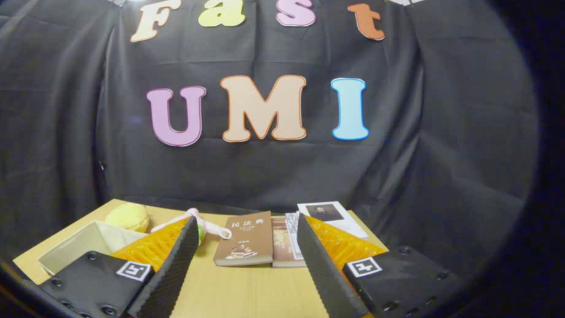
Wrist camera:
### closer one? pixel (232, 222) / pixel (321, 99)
pixel (232, 222)

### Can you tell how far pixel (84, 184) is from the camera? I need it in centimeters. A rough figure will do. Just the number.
68

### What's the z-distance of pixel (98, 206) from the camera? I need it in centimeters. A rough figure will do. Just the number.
77

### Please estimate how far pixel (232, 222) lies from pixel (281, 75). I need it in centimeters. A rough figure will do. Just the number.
72

